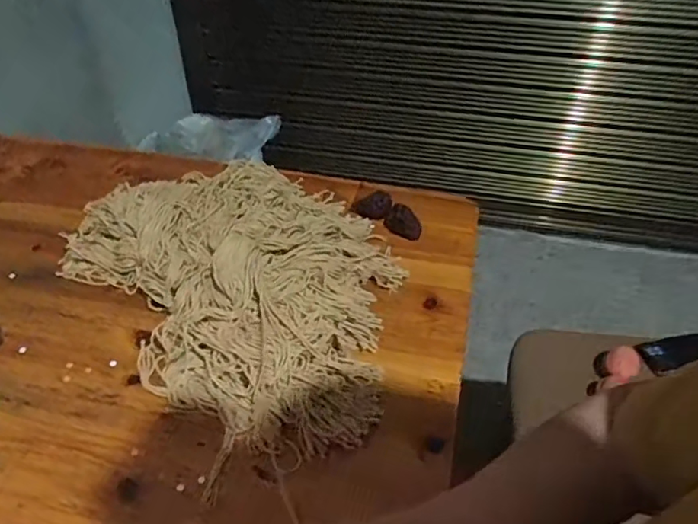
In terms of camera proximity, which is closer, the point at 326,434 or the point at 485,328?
the point at 326,434

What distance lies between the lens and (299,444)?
1.288ft

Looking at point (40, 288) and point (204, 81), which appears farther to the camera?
point (204, 81)

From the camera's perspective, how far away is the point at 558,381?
82.9 cm

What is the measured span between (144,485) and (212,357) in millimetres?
102

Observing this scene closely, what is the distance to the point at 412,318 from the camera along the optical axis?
0.49 metres

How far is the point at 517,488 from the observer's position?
0.966 feet

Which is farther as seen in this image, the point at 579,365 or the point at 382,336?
the point at 579,365

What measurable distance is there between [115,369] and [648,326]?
4.162 feet

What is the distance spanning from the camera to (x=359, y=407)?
0.41m

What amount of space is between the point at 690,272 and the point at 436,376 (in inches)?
47.61

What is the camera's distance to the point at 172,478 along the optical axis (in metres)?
0.38

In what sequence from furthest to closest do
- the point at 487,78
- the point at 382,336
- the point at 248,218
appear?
the point at 248,218 → the point at 382,336 → the point at 487,78

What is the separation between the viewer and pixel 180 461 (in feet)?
1.28

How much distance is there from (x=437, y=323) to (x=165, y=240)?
0.869ft

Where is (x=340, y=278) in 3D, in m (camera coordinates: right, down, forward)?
(-0.008, 0.015, 0.479)

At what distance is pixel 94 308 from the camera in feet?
1.65

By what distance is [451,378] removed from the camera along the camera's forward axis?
446 millimetres

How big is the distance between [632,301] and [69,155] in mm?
1280

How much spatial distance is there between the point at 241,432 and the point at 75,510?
121 millimetres

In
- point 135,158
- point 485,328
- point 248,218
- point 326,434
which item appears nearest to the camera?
point 326,434

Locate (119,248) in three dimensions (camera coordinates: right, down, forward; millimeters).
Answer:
(-228, -13, 526)

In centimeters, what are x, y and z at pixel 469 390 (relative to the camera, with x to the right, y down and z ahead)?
(28.2, 30.1, 124.2)
